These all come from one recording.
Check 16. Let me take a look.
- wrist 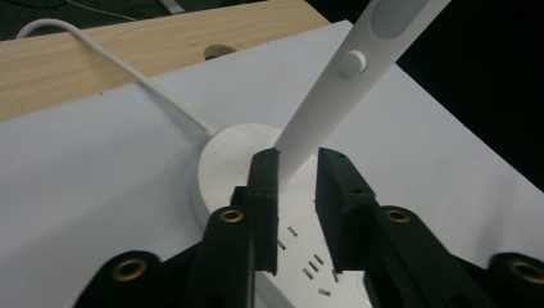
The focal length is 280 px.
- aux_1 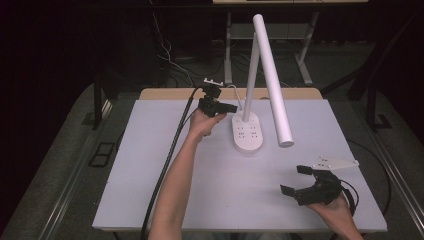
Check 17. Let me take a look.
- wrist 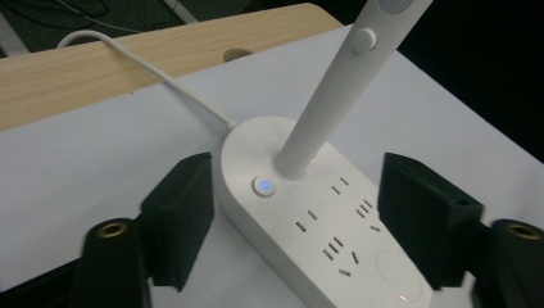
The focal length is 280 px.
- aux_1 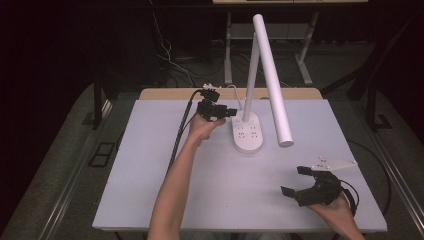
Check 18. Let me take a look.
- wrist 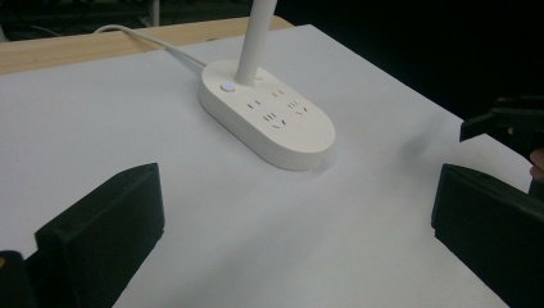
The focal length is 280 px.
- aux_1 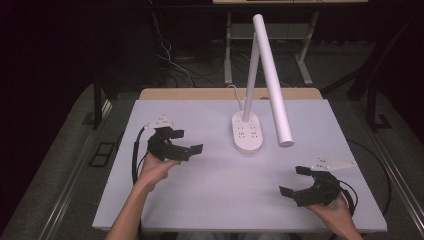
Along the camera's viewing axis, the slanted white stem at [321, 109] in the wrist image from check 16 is 13.0 centimetres out.
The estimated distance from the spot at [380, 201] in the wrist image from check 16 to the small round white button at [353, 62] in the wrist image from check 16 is 19.6 centimetres.
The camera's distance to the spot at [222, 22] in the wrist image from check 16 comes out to 36.9 centimetres.
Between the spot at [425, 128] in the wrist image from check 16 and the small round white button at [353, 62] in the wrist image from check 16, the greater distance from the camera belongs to the spot at [425, 128] in the wrist image from check 16.
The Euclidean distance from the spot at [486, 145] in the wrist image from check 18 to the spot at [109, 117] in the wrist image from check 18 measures 56.2 centimetres.
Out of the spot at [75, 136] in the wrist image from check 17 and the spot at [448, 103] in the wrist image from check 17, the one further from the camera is the spot at [448, 103] in the wrist image from check 17.
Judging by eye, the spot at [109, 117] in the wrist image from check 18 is 27.8 centimetres from the camera.
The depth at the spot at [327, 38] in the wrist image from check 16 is 40.6 centimetres.
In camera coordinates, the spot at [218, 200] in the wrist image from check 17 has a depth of 20.1 centimetres.
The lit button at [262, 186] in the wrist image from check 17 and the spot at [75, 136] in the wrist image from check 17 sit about 14.1 centimetres from each other.
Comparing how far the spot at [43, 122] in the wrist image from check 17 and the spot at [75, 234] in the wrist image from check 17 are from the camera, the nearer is the spot at [75, 234] in the wrist image from check 17.
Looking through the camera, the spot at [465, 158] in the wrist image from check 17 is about 33.9 centimetres away.
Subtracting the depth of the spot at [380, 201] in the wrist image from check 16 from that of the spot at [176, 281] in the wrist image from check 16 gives -20.7 centimetres.
